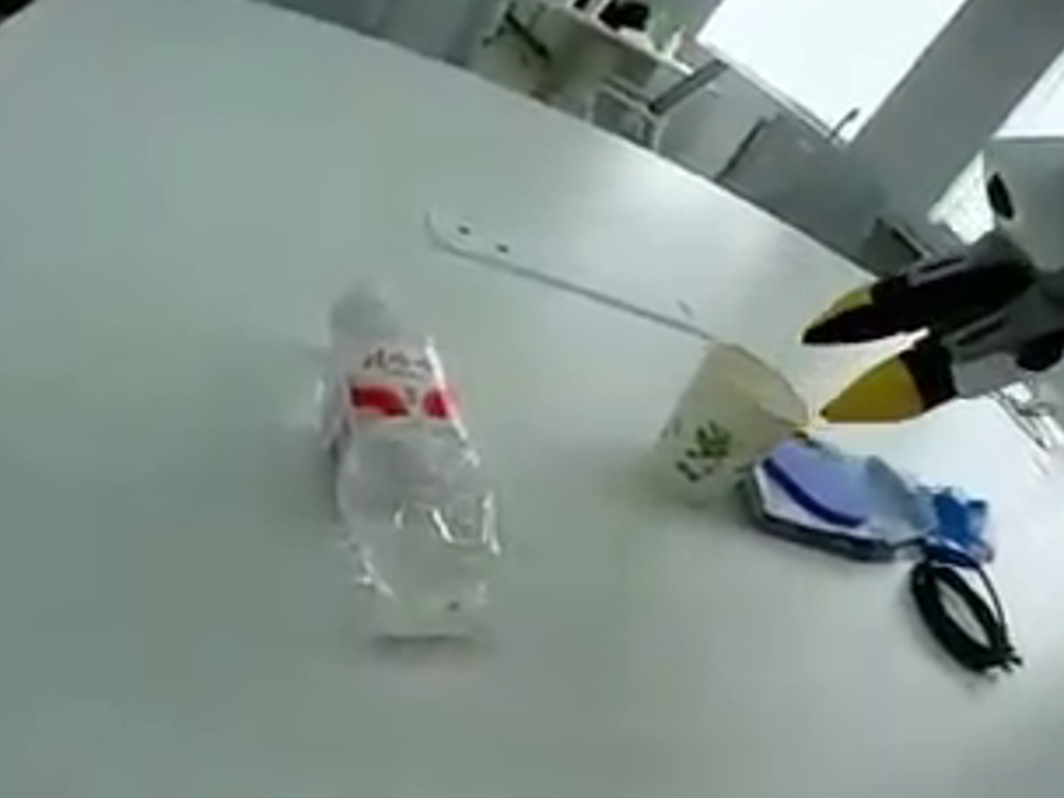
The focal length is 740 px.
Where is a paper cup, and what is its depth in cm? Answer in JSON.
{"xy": [743, 407], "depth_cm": 41.1}
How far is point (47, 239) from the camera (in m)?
0.28
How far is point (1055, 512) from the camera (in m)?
1.07
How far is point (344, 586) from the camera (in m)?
0.27
